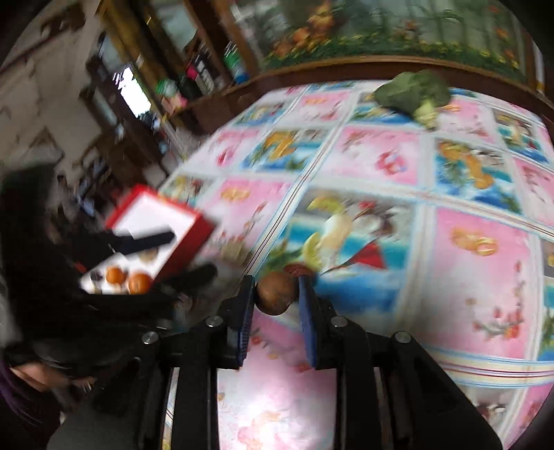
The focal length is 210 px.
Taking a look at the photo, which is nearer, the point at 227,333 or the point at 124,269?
the point at 227,333

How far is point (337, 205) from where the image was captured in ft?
0.70

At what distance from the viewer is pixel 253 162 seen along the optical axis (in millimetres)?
331

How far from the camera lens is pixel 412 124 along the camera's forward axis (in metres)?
0.26

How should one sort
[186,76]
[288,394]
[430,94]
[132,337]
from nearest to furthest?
[132,337] → [288,394] → [430,94] → [186,76]

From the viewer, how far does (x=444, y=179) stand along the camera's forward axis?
7.01 inches

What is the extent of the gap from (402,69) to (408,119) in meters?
0.86

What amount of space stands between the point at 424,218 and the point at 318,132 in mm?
231

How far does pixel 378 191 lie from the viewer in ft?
0.67

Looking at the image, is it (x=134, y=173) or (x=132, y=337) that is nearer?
(x=132, y=337)

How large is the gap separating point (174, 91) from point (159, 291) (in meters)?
2.00

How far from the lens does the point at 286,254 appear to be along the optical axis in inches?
7.84

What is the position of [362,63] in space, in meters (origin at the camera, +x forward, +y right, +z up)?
(0.792, 0.459, 0.859)

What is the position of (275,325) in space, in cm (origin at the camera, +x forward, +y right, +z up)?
(15.8, 0.1, -7.8)

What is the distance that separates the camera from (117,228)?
357 mm

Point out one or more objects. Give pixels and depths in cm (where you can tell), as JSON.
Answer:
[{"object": "tabletop", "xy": [467, 270]}, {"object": "small round brown fruit", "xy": [276, 293], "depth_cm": 10.9}]

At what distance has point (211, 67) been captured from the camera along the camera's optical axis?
137.5 centimetres

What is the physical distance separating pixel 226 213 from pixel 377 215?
0.18 metres
